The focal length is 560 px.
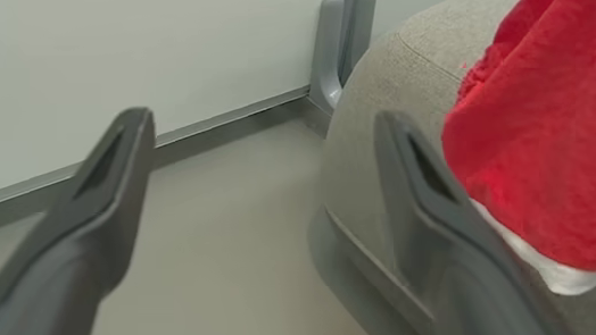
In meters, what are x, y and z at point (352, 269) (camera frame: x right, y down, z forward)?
(0.068, 0.125, 0.723)

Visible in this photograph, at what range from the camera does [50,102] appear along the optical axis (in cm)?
61.2

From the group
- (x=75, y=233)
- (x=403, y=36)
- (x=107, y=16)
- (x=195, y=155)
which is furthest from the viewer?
(x=195, y=155)

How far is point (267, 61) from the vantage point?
80.5cm

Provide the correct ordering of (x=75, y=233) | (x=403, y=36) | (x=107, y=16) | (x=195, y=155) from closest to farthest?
(x=75, y=233) → (x=403, y=36) → (x=107, y=16) → (x=195, y=155)

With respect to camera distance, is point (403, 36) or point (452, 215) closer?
point (452, 215)

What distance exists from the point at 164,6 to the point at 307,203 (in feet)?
1.12

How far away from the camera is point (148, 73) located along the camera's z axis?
0.68 metres

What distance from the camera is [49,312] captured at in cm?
6.7

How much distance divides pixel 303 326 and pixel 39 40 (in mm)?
432

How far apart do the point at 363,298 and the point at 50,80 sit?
1.466 ft

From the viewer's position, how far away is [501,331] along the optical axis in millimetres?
68

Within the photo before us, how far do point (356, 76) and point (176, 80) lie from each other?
265mm

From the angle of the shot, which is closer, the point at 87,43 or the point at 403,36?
the point at 403,36

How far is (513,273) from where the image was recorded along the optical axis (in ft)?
0.24

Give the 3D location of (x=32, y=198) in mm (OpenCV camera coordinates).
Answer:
(-361, 42, 736)

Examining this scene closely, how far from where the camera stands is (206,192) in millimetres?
792

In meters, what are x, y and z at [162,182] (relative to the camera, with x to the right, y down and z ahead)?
(-0.193, 0.020, 0.790)

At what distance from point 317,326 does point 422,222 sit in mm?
602

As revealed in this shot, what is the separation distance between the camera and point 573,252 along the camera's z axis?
0.817ft

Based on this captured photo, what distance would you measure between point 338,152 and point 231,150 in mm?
315

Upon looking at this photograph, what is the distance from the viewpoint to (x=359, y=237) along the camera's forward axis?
23.43 inches
